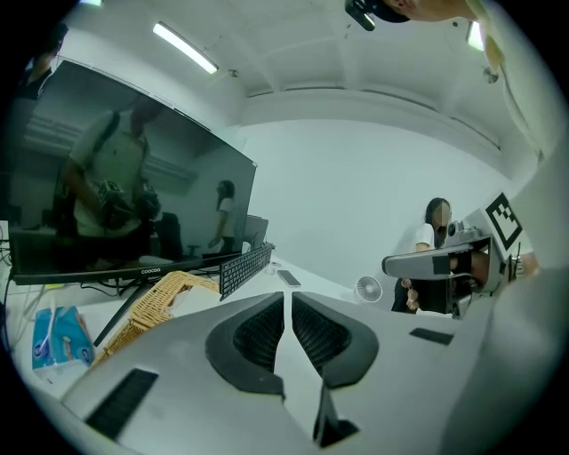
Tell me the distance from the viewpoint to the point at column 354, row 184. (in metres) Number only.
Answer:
1.34
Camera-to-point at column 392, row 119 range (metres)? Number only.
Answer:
1.18
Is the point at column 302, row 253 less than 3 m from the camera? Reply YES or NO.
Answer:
YES
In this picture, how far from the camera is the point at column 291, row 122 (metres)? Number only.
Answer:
1.78
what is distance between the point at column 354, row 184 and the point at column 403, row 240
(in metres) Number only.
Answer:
0.78
